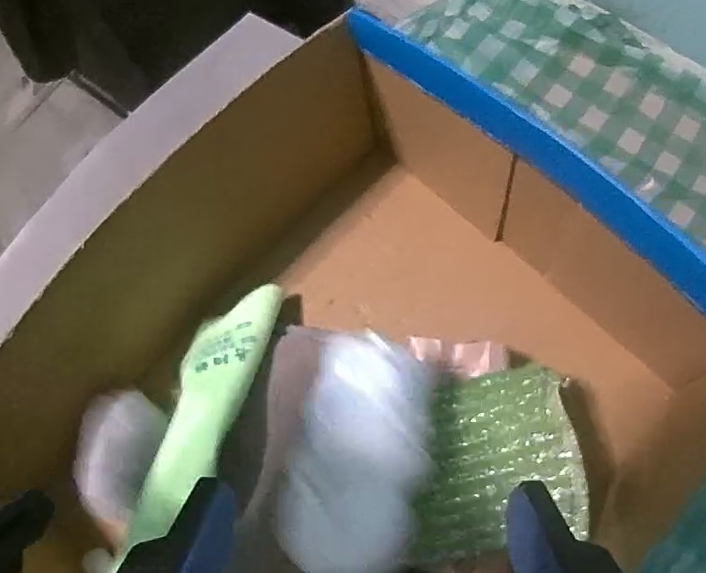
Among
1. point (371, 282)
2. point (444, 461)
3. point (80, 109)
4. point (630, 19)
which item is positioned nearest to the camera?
point (444, 461)

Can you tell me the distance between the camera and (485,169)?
24.6cm

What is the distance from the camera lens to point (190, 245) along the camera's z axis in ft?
0.849

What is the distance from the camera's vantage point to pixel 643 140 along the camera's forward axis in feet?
2.220

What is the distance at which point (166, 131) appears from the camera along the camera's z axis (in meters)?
0.359

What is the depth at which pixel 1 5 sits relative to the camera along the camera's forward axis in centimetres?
69.0

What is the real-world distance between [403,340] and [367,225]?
0.223 feet

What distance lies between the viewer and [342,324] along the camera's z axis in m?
0.288

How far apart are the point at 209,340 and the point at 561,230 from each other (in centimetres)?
16.9

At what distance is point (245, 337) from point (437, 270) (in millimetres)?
104

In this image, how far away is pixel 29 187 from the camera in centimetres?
132.7

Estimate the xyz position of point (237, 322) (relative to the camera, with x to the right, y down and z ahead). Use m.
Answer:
(-0.055, 0.017, 0.265)

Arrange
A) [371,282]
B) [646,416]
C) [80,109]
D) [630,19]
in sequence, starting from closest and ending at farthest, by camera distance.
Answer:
[646,416]
[371,282]
[630,19]
[80,109]

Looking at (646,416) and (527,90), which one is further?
(527,90)

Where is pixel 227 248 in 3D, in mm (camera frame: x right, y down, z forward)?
(-64, -20, 284)

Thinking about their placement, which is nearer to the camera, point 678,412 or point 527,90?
point 678,412

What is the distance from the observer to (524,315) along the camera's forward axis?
0.899 feet

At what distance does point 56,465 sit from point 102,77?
0.867 metres

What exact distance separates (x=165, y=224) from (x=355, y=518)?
0.484 feet

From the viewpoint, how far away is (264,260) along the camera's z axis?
30.8 cm

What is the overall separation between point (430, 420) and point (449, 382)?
21mm

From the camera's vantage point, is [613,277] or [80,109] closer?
[613,277]

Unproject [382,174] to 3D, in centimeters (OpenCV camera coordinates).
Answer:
(1.6, -6.4, 31.6)
